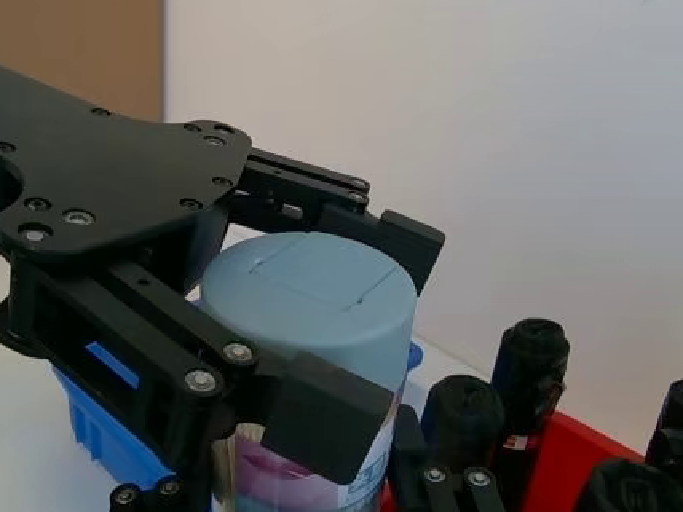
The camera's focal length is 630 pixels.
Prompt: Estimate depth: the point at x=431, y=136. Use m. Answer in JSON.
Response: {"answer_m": 0.592}

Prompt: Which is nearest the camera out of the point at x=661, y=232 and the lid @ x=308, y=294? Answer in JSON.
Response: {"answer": "lid @ x=308, y=294"}

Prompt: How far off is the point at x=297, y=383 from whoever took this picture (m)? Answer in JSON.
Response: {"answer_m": 0.117}

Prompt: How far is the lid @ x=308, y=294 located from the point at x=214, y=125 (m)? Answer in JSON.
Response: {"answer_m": 0.073}

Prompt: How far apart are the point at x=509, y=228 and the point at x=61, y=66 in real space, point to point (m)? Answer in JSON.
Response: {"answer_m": 0.565}

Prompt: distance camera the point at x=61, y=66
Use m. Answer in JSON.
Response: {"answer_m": 0.742}

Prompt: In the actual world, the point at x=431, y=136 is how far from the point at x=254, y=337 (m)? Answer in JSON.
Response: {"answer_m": 0.505}

